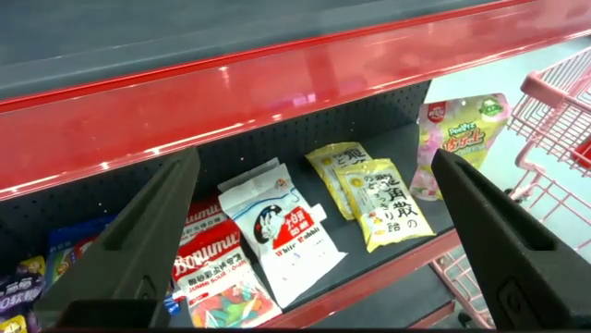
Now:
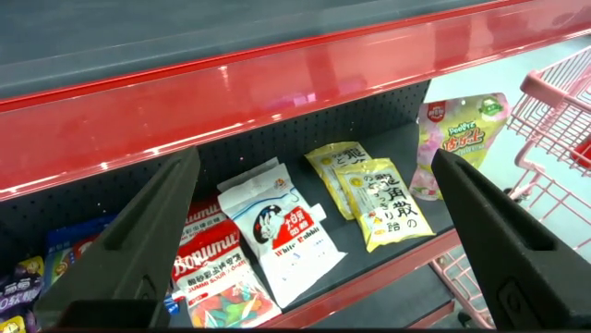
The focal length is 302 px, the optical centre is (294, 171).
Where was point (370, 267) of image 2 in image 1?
[371, 267]
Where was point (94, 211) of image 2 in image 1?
[95, 211]
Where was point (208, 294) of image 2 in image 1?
[208, 294]
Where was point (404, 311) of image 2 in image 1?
[405, 311]
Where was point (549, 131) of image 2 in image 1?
[550, 132]
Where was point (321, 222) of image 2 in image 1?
[322, 222]
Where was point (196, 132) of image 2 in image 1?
[196, 132]
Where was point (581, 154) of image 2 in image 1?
[581, 155]
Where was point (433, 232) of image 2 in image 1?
[433, 232]
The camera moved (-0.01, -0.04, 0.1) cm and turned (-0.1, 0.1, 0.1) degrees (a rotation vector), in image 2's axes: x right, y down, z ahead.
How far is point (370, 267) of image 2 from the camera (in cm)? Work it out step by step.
Match in image 1: (371, 267)
Lens distortion: small
Corrected for the turn = (371, 267) rotated by (0.1, -0.1, -0.1) degrees = (371, 266)
Disparity in x = 371 - 370 = 1 px, too small to triangulate
Depth by eye ≈ 52.5 cm
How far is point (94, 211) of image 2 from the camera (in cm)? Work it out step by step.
Match in image 1: (95, 211)
Lens distortion: small
Corrected for the turn = (95, 211) rotated by (0.1, -0.1, -0.1) degrees = (94, 211)
Disparity in x = 94 - 94 = 0 px, too small to triangulate
Depth by eye ≈ 53.8 cm
